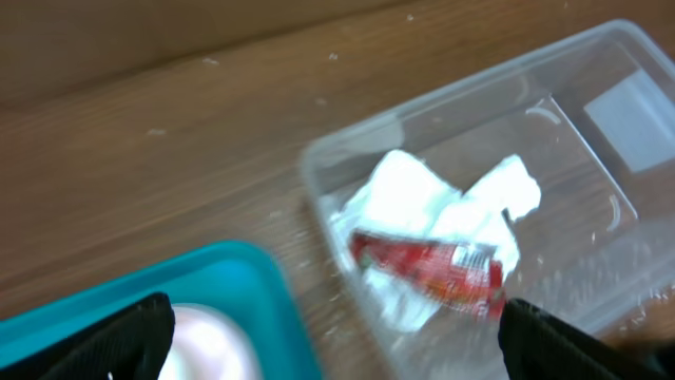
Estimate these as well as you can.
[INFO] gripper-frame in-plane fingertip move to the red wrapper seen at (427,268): Right by 7 centimeters / down by 11 centimeters.
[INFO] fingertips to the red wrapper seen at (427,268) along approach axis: 15 centimeters.
